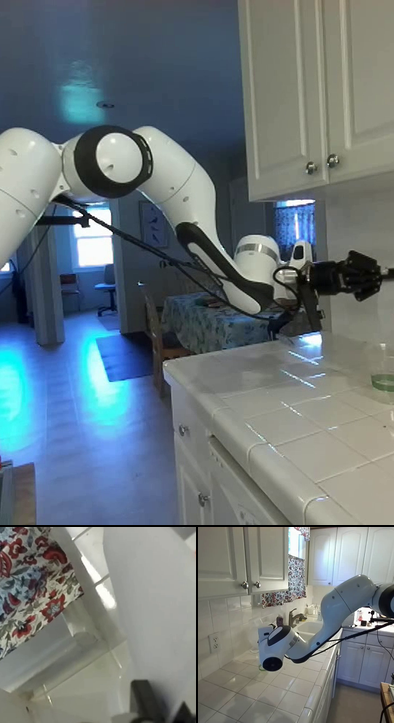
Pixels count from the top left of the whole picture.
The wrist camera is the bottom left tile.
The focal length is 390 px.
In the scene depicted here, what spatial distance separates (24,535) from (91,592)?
13.2 centimetres

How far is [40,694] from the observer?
0.582 metres

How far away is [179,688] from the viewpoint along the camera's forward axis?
14.4 centimetres

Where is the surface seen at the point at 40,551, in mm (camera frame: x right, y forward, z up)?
(-87, 606, 111)

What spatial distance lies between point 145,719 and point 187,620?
0.141ft

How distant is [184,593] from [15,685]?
46.9 cm

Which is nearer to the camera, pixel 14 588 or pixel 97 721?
pixel 97 721

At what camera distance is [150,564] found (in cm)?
17.9

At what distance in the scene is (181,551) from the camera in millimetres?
165

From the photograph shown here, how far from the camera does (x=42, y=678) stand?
1.899 ft

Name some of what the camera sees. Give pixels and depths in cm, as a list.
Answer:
- translucent pitcher [169,598]: 16.1 cm

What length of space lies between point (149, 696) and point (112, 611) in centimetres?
44.8

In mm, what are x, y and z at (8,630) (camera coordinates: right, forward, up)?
(-133, 584, -9)

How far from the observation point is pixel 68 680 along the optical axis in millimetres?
572

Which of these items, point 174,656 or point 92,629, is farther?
point 92,629

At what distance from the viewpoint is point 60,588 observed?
0.569 meters

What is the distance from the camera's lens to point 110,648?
56.2 centimetres

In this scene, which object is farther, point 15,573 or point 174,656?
point 15,573
